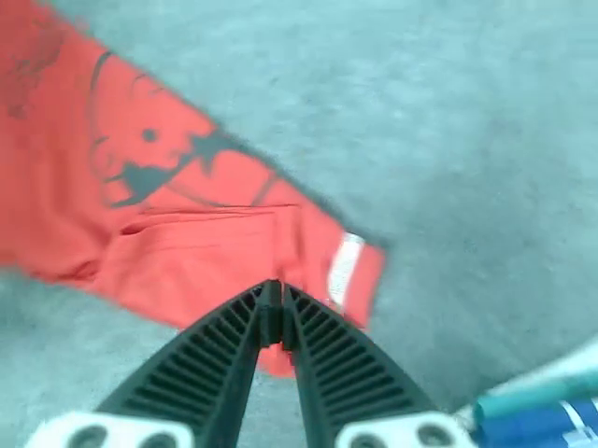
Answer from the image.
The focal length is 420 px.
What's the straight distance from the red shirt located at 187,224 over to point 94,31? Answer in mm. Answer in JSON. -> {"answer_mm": 133}
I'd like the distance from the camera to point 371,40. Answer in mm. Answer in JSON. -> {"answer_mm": 281}
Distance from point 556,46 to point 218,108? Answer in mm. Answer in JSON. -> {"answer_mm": 238}
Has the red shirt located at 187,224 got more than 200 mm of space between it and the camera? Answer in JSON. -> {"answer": true}
